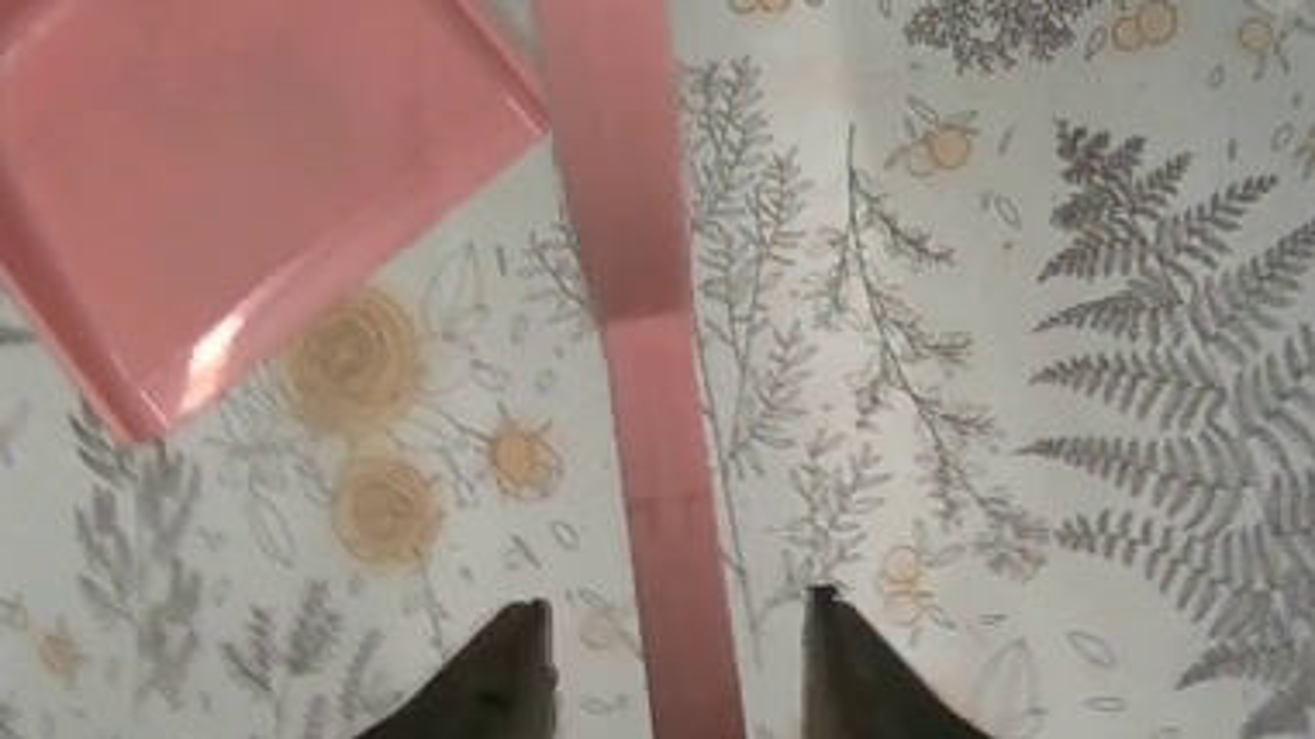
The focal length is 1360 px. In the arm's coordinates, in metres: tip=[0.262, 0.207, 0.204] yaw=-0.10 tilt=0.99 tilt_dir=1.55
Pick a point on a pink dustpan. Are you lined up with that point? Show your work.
Pink dustpan: pixel (195, 88)
Going straight down, the gripper lands at: (679, 631)
Error right in the image ~ -0.158 m
Error up in the image ~ 0.143 m
Image right, in the arm's axes = (cos(yaw), sin(yaw)) = (cos(-0.10), sin(-0.10)) = (0.995, -0.100)
Image up, in the arm's axes = (-sin(yaw), cos(yaw)) = (0.100, 0.995)
Move = error right * image right + error up * image up = -0.158 * (0.995, -0.100) + 0.143 * (0.100, 0.995) = (-0.143, 0.158) m
Goal = tip + move = (0.262, 0.207) + (-0.143, 0.158) = (0.119, 0.365) m
Length of the move = sqrt((-0.143)**2 + 0.158**2) = 0.213 m
Lined up (within 0.02 m)? 0.213 >= 0.02, so no
